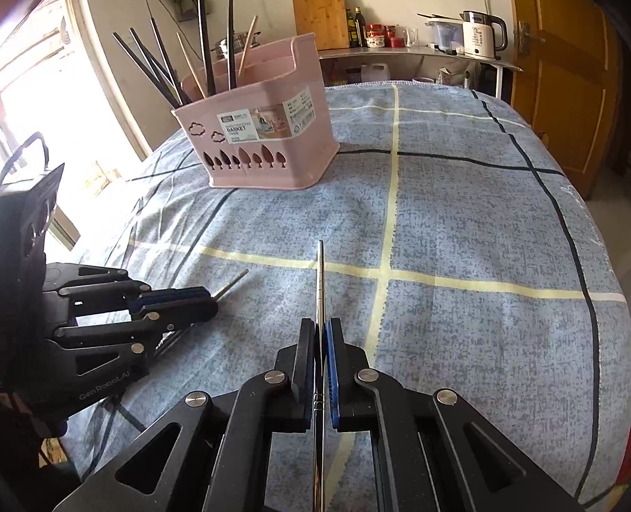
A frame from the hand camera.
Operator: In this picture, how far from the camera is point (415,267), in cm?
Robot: approximately 15.3cm
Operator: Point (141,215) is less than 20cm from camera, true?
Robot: no
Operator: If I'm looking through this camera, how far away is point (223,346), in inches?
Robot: approximately 5.8in
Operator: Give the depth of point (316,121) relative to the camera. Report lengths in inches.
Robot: approximately 8.6in
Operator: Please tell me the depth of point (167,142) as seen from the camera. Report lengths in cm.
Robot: approximately 49.6cm
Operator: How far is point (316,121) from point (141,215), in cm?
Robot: approximately 25.8cm
